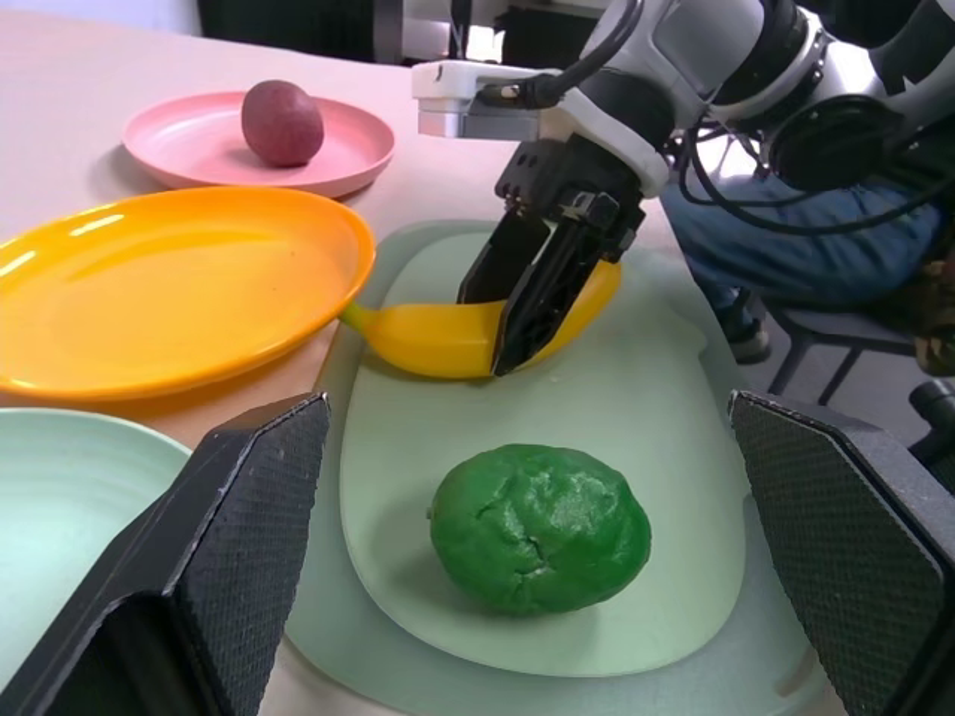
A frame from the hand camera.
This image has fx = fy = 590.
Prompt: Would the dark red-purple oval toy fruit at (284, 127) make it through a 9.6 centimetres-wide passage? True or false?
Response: True

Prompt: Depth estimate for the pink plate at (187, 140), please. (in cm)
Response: 45.9 centimetres

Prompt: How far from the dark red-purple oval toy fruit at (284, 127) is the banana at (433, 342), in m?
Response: 0.259 metres

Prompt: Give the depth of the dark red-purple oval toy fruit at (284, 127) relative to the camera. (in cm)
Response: 42.4 centimetres

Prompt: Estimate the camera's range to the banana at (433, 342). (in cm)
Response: 26.4 centimetres

